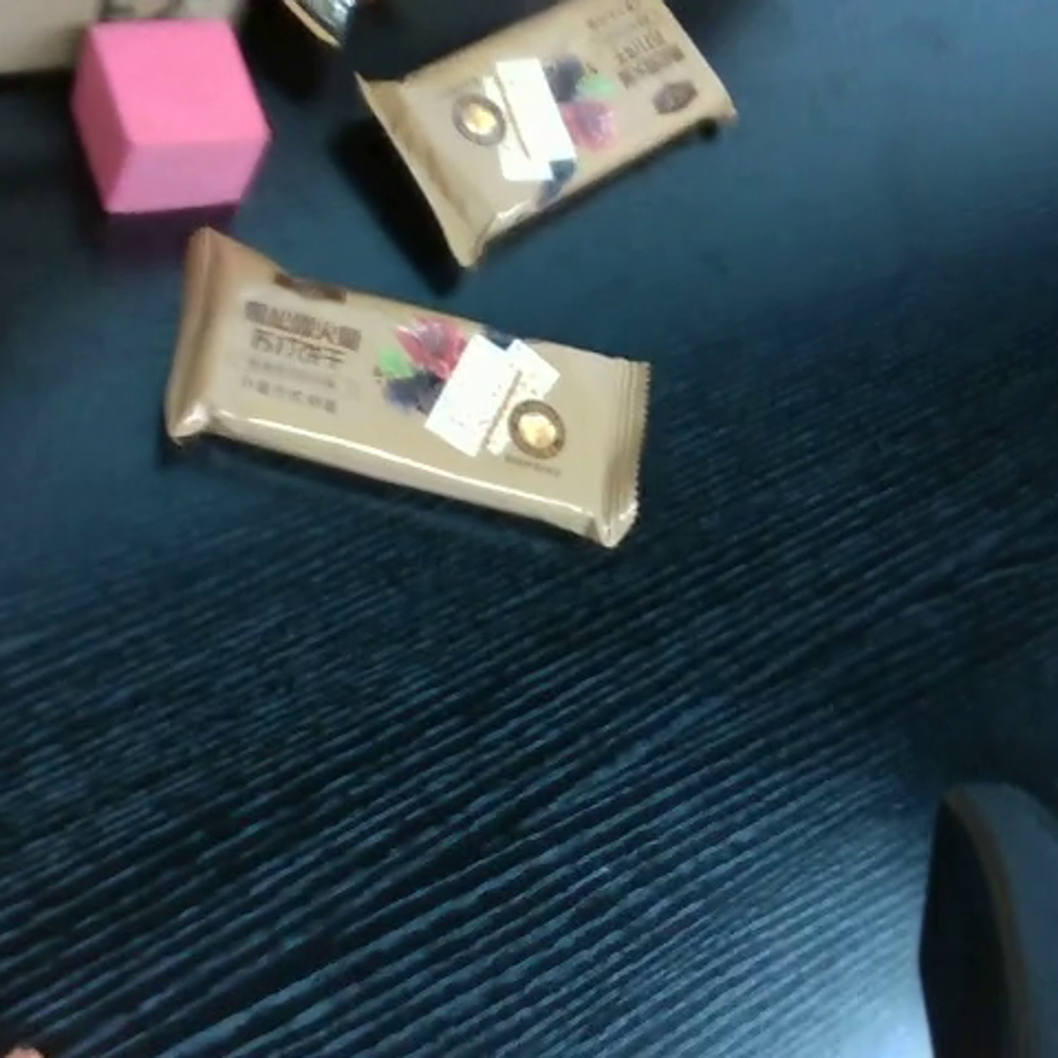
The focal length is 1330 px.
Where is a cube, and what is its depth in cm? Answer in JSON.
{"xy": [166, 113], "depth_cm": 36.3}
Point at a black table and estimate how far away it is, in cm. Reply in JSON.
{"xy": [481, 772], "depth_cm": 36.3}
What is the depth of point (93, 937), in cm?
31.3
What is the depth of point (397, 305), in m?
0.394
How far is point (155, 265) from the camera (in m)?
0.380
